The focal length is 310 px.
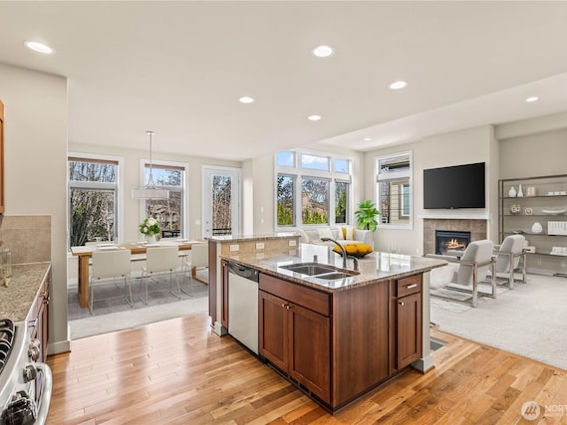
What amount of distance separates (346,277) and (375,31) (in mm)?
1763

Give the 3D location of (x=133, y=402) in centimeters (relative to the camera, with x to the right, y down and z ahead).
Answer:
(-105, 133, 222)

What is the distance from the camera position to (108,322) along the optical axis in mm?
3813

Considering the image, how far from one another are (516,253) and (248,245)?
15.2ft

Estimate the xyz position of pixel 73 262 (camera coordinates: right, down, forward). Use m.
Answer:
(-3.80, 0.90, 5.78)

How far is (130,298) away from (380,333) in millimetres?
4053

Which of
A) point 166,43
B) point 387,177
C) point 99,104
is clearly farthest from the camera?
point 387,177

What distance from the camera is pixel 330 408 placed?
203cm

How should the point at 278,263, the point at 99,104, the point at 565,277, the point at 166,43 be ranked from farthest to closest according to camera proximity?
the point at 565,277 > the point at 99,104 > the point at 278,263 > the point at 166,43

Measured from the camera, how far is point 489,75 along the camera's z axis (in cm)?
281

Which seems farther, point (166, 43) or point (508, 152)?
point (508, 152)

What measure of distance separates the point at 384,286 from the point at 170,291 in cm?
409

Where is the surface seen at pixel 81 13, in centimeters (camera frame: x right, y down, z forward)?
(-128, -127, 203)

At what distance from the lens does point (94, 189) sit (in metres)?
6.16

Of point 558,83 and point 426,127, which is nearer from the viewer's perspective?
point 558,83

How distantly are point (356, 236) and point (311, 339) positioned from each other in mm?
6593

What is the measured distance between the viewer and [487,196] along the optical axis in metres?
6.41

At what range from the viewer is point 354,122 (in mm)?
4440

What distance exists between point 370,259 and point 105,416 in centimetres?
232

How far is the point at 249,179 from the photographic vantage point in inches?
299

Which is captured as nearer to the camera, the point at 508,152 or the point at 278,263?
the point at 278,263

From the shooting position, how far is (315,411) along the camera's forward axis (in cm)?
205

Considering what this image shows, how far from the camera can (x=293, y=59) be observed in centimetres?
259
